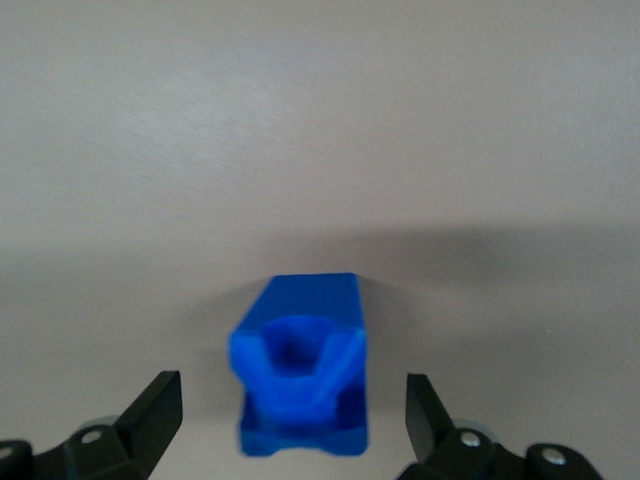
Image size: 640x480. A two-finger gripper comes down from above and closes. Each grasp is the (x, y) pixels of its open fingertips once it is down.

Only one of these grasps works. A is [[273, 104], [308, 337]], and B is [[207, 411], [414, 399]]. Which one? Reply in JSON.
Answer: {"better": "B", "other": "finger_hits_object"}

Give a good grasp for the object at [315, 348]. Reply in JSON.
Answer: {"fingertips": [[218, 363], [390, 360]]}

